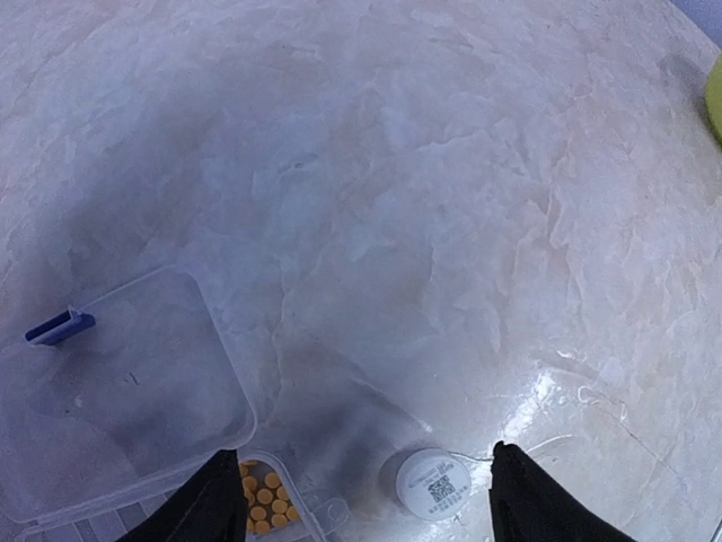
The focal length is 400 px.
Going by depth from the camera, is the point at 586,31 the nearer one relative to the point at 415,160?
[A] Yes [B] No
[B] No
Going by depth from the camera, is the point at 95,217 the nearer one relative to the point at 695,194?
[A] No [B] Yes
[B] Yes
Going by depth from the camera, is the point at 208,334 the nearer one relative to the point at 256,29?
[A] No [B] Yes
[B] Yes
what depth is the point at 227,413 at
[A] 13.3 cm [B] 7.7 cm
[A] 13.3 cm
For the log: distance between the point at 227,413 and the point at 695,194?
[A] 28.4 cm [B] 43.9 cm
[A] 28.4 cm
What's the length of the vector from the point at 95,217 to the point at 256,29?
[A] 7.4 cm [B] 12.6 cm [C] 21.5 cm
[B] 12.6 cm
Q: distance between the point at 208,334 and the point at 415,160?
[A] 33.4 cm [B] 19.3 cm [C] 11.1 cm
[C] 11.1 cm
